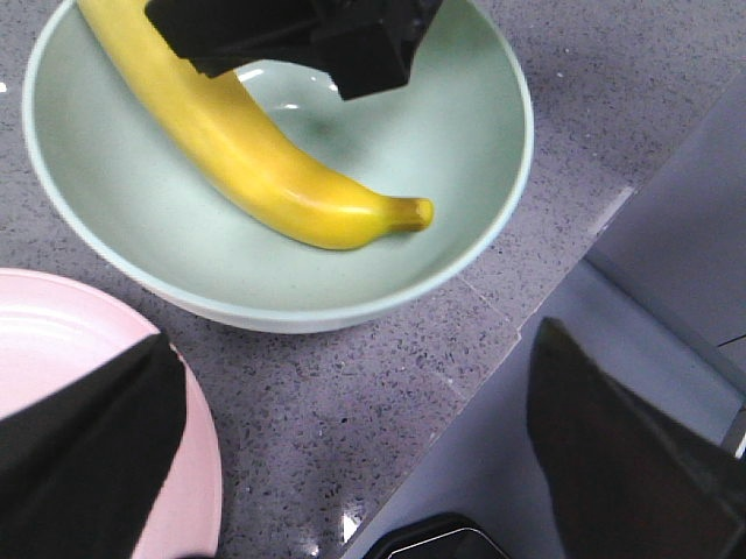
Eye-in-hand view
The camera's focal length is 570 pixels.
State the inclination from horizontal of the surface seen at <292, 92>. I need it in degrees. 33°
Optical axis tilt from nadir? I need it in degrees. 25°
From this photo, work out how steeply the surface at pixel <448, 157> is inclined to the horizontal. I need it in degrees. 62°
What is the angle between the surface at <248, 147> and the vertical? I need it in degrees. 66°
